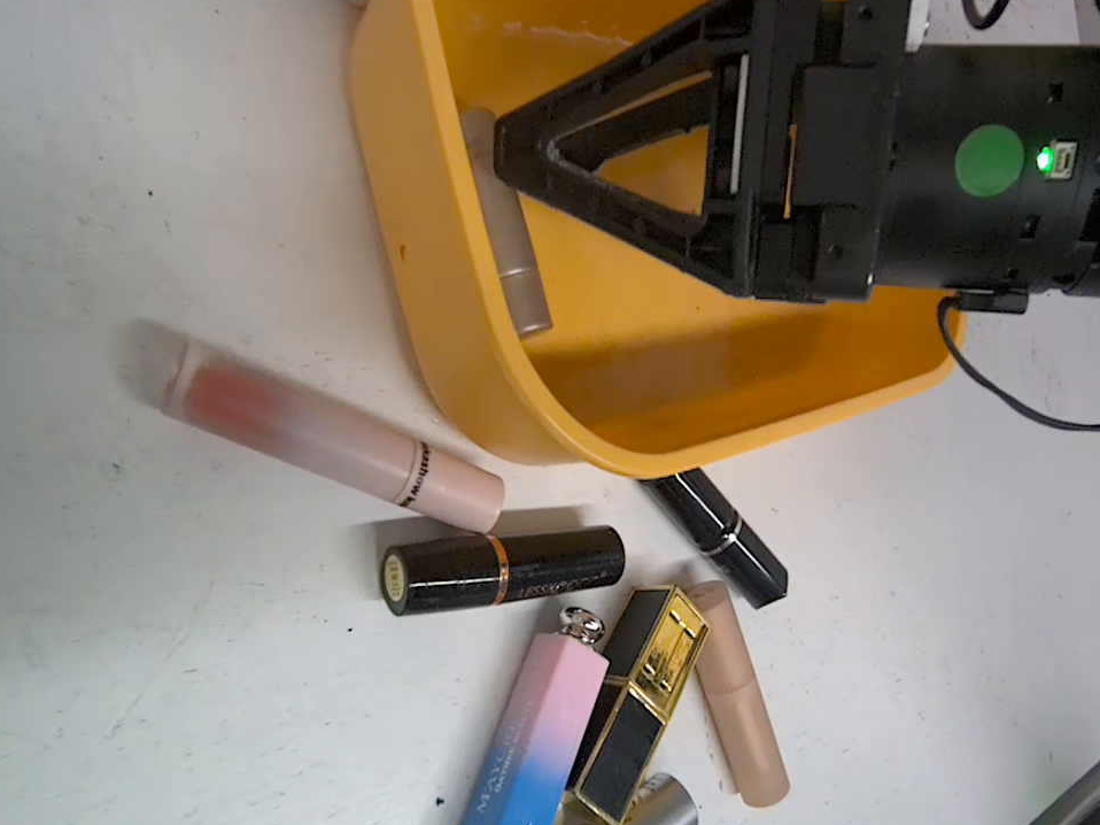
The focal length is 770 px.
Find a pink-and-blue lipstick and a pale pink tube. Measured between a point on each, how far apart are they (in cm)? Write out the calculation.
Pink-and-blue lipstick: pixel (531, 755), depth ≈ 22.8 cm
Pale pink tube: pixel (335, 428), depth ≈ 20.3 cm
Difference across the image ≈ 10.0 cm
Depth difference = 22.8 - 20.3 = 2.5 cm
Straight-line distance = sqrt(difference across the image^2 + depth difference^2) = sqrt(10.0^2 + 2.5^2) = 10.3 cm
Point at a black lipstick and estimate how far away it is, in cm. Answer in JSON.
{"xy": [502, 569], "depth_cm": 22.8}
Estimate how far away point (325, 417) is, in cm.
20.2
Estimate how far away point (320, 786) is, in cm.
20.8
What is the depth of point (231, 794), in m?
0.195
